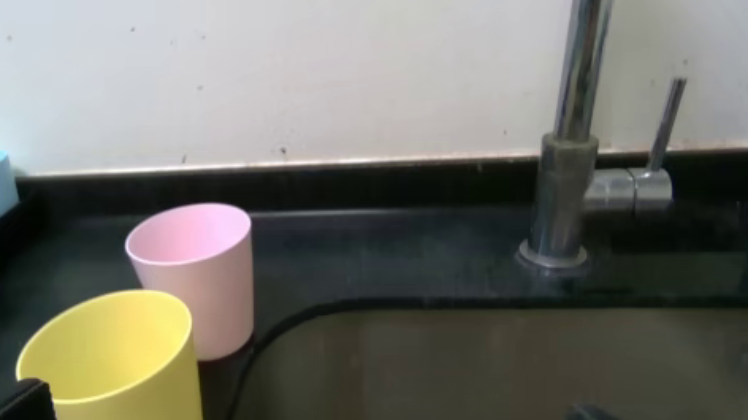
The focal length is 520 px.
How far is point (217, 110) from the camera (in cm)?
48.7
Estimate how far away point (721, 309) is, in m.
0.342
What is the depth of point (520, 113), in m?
0.464
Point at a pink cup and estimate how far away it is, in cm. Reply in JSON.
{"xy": [189, 243], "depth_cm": 35.2}
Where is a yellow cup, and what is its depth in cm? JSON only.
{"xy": [111, 352], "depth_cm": 26.9}
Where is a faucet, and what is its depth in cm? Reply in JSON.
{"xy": [577, 187], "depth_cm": 36.9}
